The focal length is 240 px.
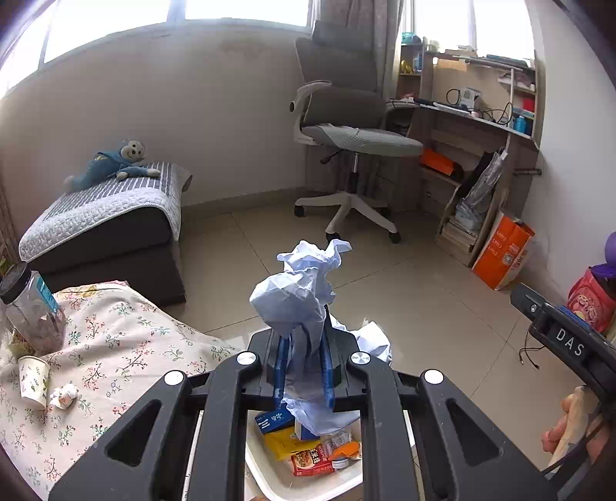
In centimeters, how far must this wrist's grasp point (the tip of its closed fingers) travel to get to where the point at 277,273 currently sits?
75.4

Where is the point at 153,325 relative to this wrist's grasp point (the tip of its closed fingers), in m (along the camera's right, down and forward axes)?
(-0.269, 0.091, 0.221)

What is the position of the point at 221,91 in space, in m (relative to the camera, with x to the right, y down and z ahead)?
(-0.394, -0.788, 0.901)

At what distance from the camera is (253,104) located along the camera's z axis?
1.014 metres

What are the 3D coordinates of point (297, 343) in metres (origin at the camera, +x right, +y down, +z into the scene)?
(-0.002, 0.034, 0.087)

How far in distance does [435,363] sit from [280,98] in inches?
52.79

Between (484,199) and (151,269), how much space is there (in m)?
1.287

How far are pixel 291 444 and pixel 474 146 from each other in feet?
5.000

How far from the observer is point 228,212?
4.142 feet

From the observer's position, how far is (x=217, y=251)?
964 mm

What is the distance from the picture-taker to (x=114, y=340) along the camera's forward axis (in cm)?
27.9

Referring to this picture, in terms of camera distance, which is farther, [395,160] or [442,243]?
[395,160]

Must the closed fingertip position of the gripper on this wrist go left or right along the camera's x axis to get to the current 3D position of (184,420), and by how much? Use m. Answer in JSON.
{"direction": "left", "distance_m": 0.035}

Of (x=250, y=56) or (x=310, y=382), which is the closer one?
(x=310, y=382)

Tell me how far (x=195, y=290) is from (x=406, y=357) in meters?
0.720

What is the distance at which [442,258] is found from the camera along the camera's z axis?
1.038 meters

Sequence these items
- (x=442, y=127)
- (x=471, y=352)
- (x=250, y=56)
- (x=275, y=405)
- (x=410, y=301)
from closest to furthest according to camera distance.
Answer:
(x=275, y=405) < (x=471, y=352) < (x=410, y=301) < (x=250, y=56) < (x=442, y=127)

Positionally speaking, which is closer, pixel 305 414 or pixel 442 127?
pixel 305 414

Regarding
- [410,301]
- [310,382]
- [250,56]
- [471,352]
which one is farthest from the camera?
[250,56]

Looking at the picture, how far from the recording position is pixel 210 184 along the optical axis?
45.11 inches

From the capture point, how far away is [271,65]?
924mm

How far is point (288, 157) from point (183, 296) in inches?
37.51

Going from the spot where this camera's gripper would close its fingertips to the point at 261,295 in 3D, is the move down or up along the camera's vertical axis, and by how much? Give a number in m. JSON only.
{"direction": "up", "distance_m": 0.021}

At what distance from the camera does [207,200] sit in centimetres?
118.5

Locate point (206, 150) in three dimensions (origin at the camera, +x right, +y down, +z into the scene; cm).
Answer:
(-48.2, -52.2, 103.6)

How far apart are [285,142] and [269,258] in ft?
2.273

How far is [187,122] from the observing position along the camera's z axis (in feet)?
2.976
